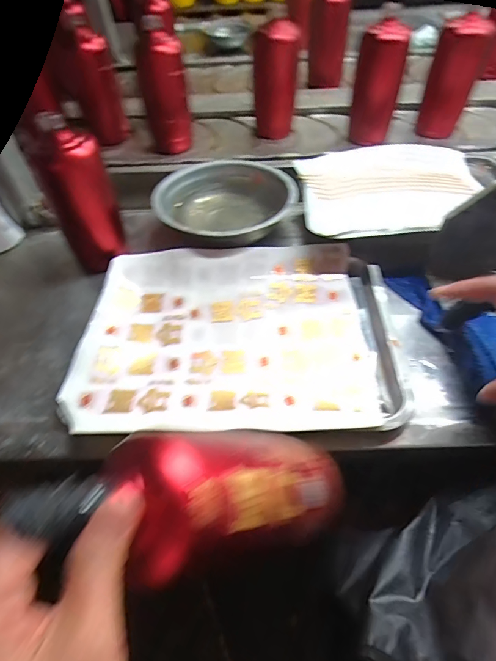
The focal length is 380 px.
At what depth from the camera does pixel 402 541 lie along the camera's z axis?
12.90 inches

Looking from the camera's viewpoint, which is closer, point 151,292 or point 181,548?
point 181,548

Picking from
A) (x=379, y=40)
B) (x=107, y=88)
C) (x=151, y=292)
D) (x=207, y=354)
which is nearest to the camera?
(x=207, y=354)

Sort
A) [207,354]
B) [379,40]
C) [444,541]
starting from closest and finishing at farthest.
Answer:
[444,541] < [207,354] < [379,40]

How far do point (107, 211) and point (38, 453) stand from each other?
0.304 metres

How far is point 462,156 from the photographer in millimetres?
583

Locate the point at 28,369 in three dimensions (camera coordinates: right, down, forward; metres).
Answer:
(-0.243, 0.044, 0.422)

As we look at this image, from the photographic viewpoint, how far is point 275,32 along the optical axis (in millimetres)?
636

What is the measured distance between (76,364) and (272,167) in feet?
1.345

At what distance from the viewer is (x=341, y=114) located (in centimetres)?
73.3

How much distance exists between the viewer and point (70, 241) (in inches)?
20.02

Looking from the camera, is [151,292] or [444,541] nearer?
[444,541]

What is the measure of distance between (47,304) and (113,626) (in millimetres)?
442

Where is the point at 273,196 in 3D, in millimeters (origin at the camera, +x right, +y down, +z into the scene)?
(39, -203, 577)

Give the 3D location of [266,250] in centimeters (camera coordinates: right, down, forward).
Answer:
(2.4, -10.4, 50.0)

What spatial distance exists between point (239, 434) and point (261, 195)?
1.316 feet

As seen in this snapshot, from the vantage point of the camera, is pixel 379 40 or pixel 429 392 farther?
pixel 379 40

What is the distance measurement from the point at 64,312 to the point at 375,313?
381 mm

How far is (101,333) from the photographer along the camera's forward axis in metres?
0.429

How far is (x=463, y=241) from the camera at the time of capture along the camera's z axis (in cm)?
44.8

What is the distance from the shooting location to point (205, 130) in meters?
0.728

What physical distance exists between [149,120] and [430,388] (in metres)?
0.661

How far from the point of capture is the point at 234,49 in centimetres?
107.4
